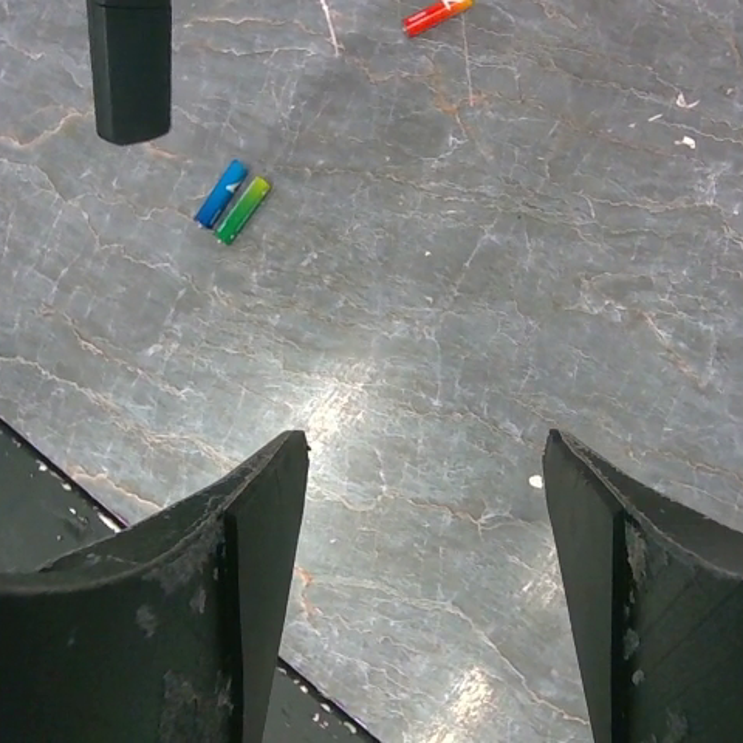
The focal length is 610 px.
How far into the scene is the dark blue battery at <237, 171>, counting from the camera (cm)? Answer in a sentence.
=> That's 34.8 centimetres.
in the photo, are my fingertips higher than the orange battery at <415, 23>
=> No.
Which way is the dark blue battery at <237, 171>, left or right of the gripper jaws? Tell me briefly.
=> Easy: left.
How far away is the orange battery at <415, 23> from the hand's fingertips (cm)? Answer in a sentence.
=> That's about 30.0 centimetres.
